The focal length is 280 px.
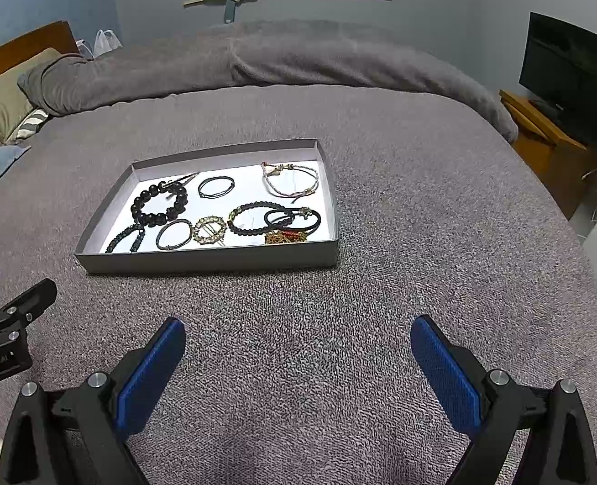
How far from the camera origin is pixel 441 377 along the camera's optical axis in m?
0.079

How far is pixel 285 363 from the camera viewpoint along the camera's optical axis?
0.683 ft

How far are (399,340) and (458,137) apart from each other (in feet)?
1.442

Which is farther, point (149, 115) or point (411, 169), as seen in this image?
point (149, 115)

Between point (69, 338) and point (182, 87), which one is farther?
point (182, 87)

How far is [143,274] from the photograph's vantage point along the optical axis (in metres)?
0.266

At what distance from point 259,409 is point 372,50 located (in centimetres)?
81.4

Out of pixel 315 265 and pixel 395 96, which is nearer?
pixel 315 265

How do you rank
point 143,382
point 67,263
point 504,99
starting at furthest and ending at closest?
point 504,99
point 67,263
point 143,382

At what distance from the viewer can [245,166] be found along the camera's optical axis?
0.389 meters

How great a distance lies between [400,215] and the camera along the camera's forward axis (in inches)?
12.12

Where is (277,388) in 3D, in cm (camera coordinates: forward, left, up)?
(19.7, 1.6, -11.3)

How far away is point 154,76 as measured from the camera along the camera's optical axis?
697mm

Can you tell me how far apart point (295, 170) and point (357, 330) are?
0.236m

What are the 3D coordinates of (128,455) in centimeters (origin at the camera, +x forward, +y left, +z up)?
(3.9, 3.7, -4.6)

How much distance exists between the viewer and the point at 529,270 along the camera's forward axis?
0.242 metres

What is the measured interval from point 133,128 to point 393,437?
2.473 feet

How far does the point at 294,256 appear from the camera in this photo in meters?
0.254

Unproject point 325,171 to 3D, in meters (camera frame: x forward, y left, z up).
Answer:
(0.334, -0.033, 0.086)

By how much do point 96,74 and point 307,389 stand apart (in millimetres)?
1334

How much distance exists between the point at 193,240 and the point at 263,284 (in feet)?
0.342

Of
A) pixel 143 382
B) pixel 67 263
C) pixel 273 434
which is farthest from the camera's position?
pixel 67 263

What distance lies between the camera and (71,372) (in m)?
0.186
